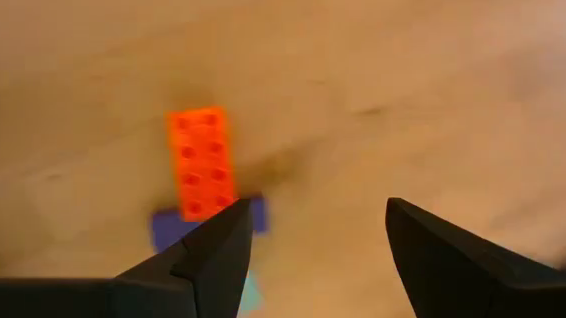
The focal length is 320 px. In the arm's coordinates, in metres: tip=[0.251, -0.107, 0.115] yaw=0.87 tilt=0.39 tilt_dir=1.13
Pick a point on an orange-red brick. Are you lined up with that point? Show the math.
Orange-red brick: at (199, 163)
Going straight down, the gripper lands at: (230, 141)
Gap right in the image ≈ -0.025 m
Gap up in the image ≈ -0.006 m
Image right, in the arm's axes = (cos(yaw), sin(yaw)) = (cos(0.87), sin(0.87)) = (0.645, 0.764)
Image up, in the arm's axes = (-sin(yaw), cos(yaw)) = (-0.764, 0.645)
Move = gap right × image right + gap up × image up = -0.025 × (0.645, 0.764) + (-0.006) × (-0.764, 0.645) = (-0.012, -0.023) m
Goal = tip + move = (0.251, -0.107) + (-0.012, -0.023) = (0.239, -0.130) m
Length of the move = √((-0.012)² + (-0.023)²) = 0.026 m
Lined up (within 0.02 m)? 0.026 ≥ 0.02, so no
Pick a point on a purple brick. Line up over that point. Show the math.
Purple brick: at (173, 230)
Going straight down, the gripper lands at: (230, 141)
Gap right in the image ≈ -0.044 m
Gap up in the image ≈ -0.054 m
Image right, in the arm's axes = (cos(yaw), sin(yaw)) = (cos(0.87), sin(0.87)) = (0.645, 0.764)
Image up, in the arm's axes = (-sin(yaw), cos(yaw)) = (-0.764, 0.645)
Move = gap right × image right + gap up × image up = -0.044 × (0.645, 0.764) + (-0.054) × (-0.764, 0.645) = (0.013, -0.068) m
Goal = tip + move = (0.251, -0.107) + (0.013, -0.068) = (0.264, -0.175) m
Length of the move = √(0.013² + (-0.068)²) = 0.069 m
Lined up already (within 0.02 m)? 0.069 ≥ 0.02, so no
